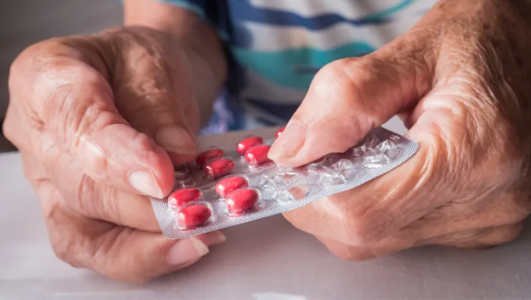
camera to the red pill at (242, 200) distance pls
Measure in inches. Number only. 10.3
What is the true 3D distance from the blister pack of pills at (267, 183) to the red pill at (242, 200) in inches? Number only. 0.7
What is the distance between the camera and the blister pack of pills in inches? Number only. 10.8
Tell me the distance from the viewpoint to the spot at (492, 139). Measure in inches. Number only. 10.3
